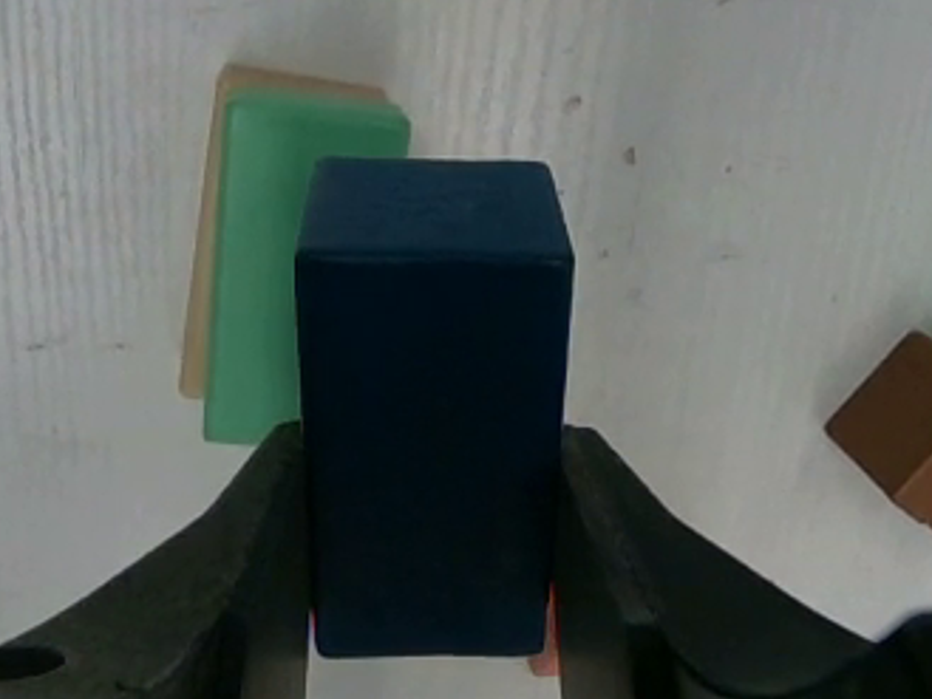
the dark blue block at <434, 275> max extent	6.3cm
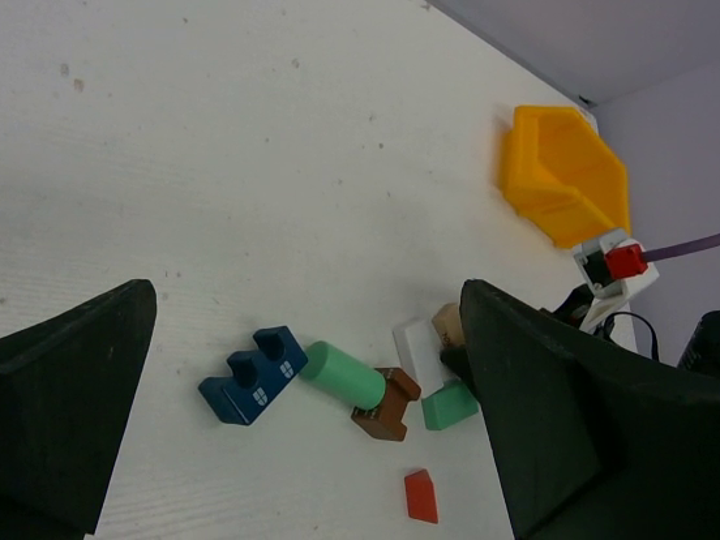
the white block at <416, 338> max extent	6.5cm
